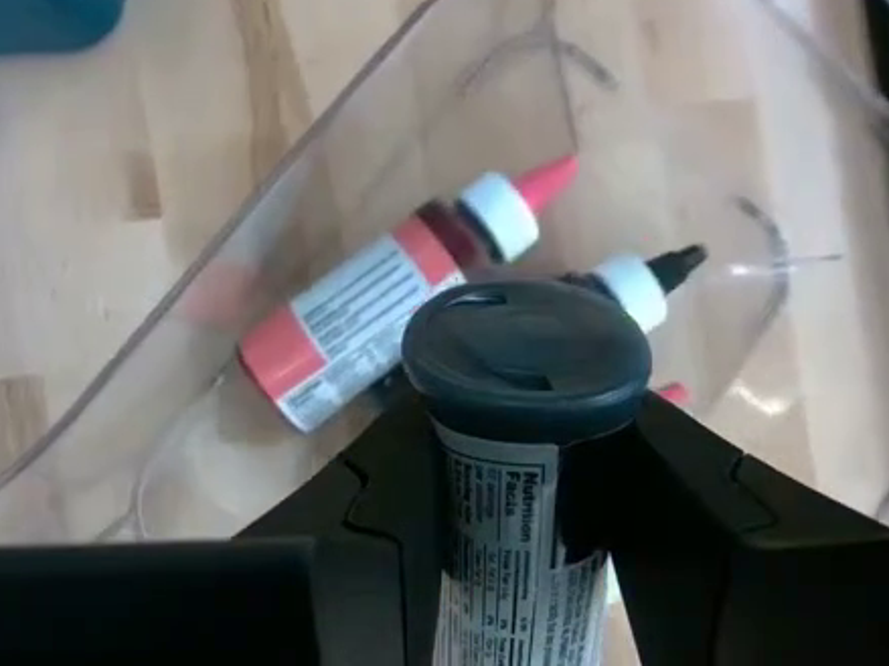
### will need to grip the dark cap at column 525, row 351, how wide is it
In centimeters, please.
3.1 centimeters

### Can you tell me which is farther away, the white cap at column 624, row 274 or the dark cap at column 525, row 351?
the white cap

